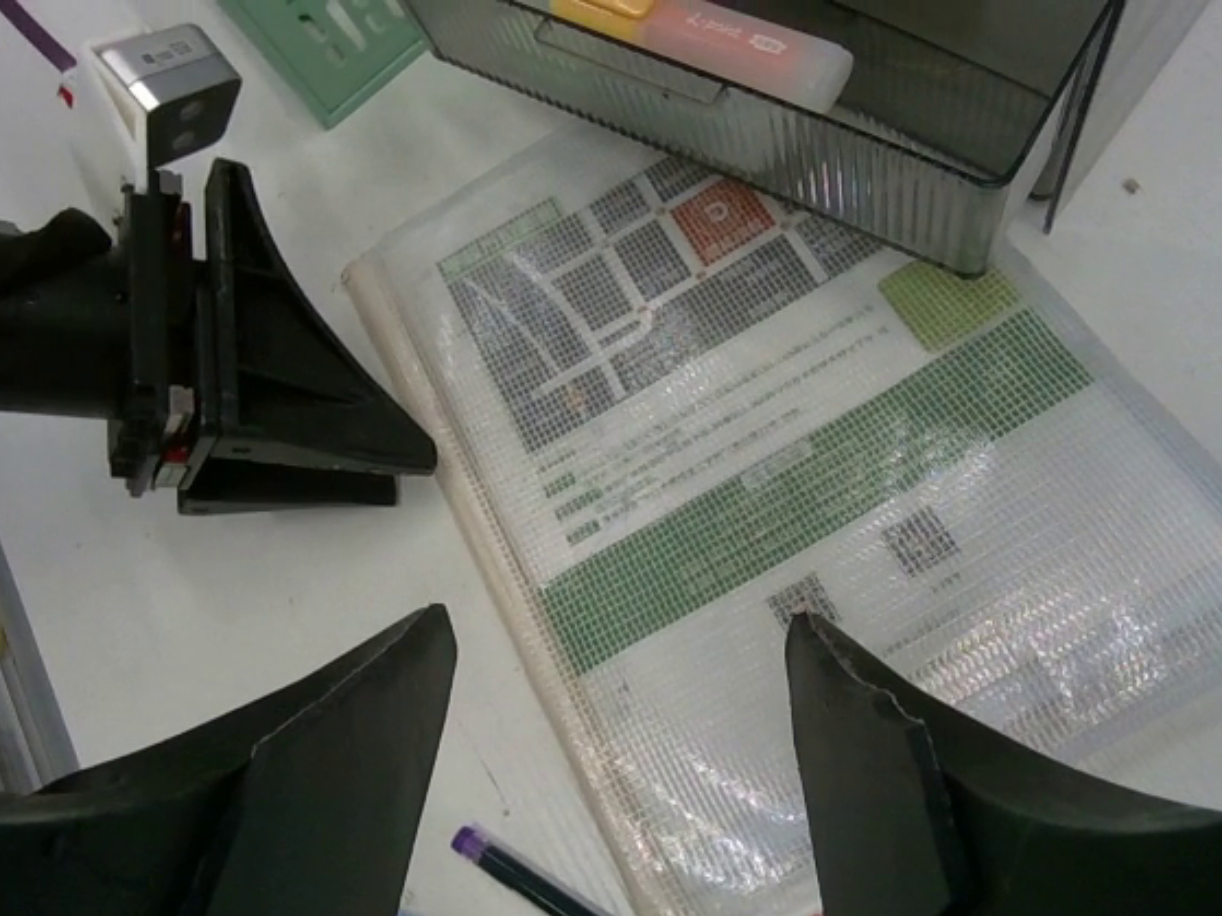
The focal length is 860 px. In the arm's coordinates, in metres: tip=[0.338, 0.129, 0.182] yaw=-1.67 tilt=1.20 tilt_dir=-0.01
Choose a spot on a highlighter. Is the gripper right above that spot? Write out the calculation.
Highlighter: at (796, 66)
Spot straight below the gripper: (731, 720)
Error right in the image ≈ 0.035 m
Error up in the image ≈ 0.203 m
Image right, in the arm's axes = (cos(yaw), sin(yaw)) = (cos(-1.67), sin(-1.67)) = (-0.099, -0.995)
Image up, in the arm's axes = (-sin(yaw), cos(yaw)) = (0.995, -0.099)
Move = error right × image right + error up × image up = 0.035 × (-0.099, -0.995) + 0.203 × (0.995, -0.099) = (0.199, -0.055) m
New position = tip + move = (0.338, 0.129) + (0.199, -0.055) = (0.537, 0.074) m
Length of the move = √(0.199² + (-0.055)²) = 0.206 m
Lined up (within 0.02 m)? 0.206 ≥ 0.02, so no
